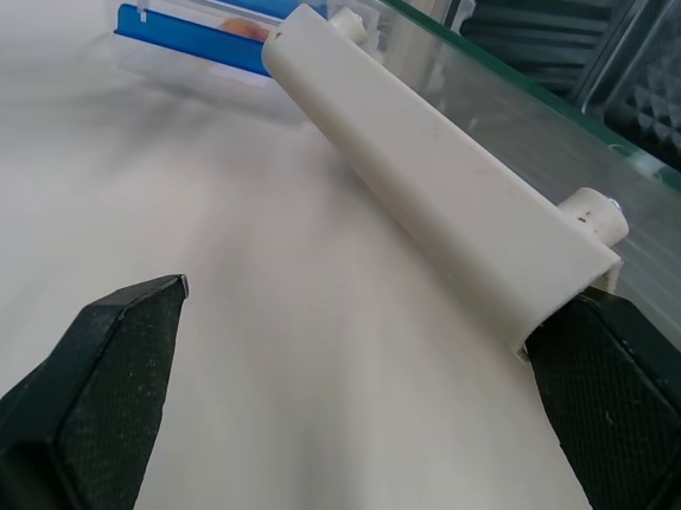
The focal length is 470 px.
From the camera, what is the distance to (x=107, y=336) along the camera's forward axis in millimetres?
66

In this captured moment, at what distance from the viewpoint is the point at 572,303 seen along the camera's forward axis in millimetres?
78

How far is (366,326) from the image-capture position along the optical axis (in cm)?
22.0

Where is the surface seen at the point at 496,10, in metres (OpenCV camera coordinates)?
(0.096, -0.152, 0.290)

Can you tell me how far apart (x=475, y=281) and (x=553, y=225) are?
0.057ft

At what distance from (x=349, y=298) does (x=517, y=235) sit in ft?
0.491

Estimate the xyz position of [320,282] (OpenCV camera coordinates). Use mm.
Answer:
(-10, 14, 236)

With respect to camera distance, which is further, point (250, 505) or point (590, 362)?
point (250, 505)

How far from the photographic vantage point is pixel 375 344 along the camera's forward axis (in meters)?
0.214

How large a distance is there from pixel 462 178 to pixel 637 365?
0.050 meters

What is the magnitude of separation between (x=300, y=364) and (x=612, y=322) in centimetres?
14.2

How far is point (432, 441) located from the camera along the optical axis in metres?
0.183

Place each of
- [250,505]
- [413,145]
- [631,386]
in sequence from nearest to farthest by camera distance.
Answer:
1. [631,386]
2. [413,145]
3. [250,505]

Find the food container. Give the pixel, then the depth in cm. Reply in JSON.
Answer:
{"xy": [192, 32], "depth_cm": 29.3}

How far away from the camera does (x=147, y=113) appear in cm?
32.0

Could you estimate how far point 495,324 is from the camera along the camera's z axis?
0.088 m

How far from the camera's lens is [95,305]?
0.072 m

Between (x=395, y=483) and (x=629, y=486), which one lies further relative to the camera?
(x=395, y=483)
